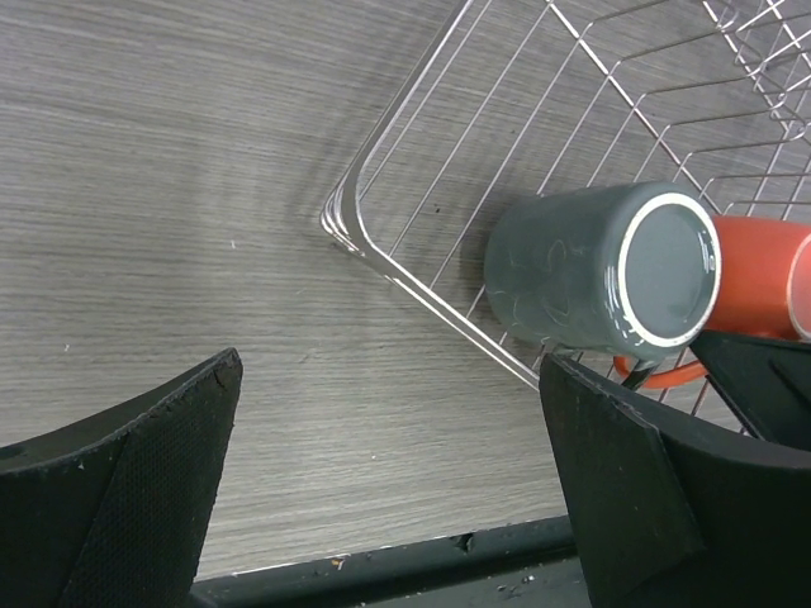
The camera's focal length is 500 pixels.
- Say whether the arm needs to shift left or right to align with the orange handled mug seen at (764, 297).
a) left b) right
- b
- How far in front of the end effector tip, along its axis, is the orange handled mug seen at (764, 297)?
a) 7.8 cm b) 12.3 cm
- a
